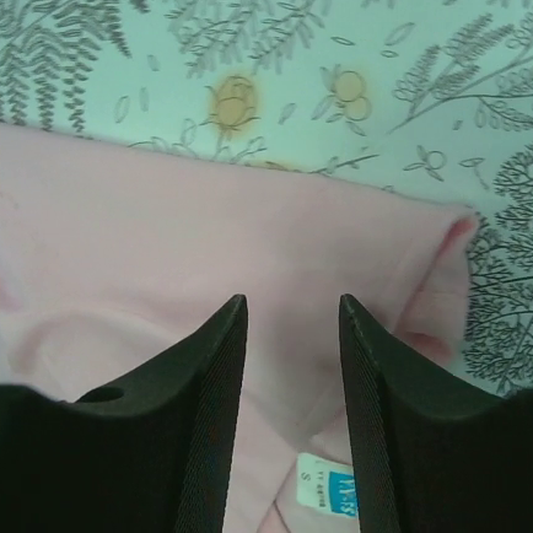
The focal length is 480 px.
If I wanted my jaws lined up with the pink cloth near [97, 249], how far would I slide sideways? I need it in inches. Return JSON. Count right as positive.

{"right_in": -4}

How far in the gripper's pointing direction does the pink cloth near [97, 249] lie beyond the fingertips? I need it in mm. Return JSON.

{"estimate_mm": 64}

